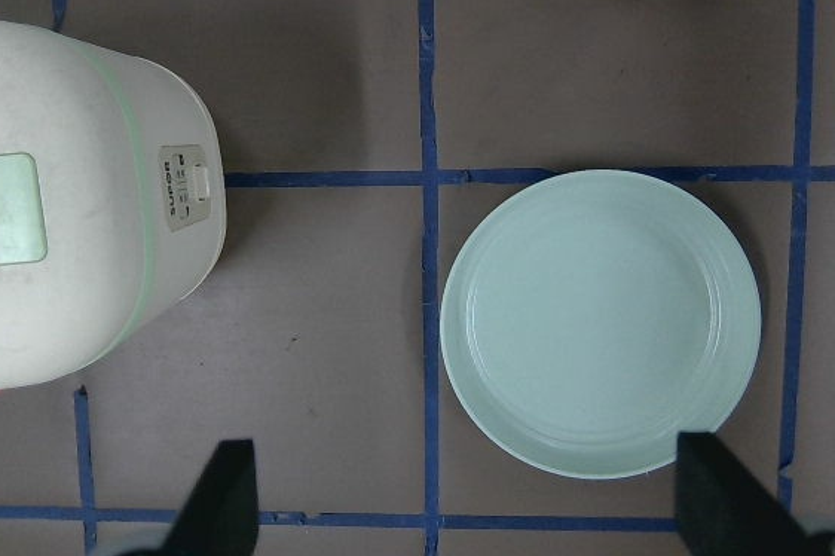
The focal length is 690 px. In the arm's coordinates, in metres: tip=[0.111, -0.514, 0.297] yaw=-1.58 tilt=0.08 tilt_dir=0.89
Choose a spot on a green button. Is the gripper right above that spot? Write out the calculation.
Green button: pixel (6, 179)
Spot straight below the gripper: (459, 272)
Offset right in the image ≈ -0.185 m
Offset up in the image ≈ 0.065 m
Image right, in the arm's axes = (cos(yaw), sin(yaw)) = (cos(-1.58), sin(-1.58)) = (-0.009, -1.000)
Image up, in the arm's axes = (-sin(yaw), cos(yaw)) = (1.000, -0.009)
Move = offset right · image right + offset up · image up = -0.185 · (-0.009, -1.000) + 0.065 · (1.000, -0.009) = (0.067, 0.184) m
Target = tip + move = (0.111, -0.514) + (0.067, 0.184) = (0.178, -0.330) m
Distance to move = √(0.067² + 0.184²) = 0.196 m
Lined up (within 0.02 m)? 0.196 ≥ 0.02, so no
